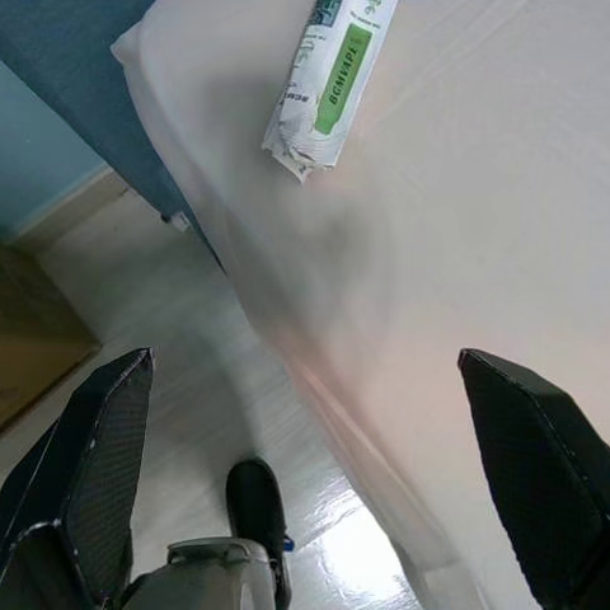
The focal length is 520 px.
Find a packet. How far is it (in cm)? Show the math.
Pixel: (328, 84)
Opposite edges: (290, 68), (361, 95)
Apparent size = √((361 - 290)² + (95 - 68)²) = 76 px
True size ≈ 4.6 cm
Distance from the camera = focal length × true size / apparent size = 520 × 4.6 / 76 = 31.5 cm
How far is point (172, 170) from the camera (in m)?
0.37
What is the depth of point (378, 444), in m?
0.27
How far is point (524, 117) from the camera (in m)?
0.29
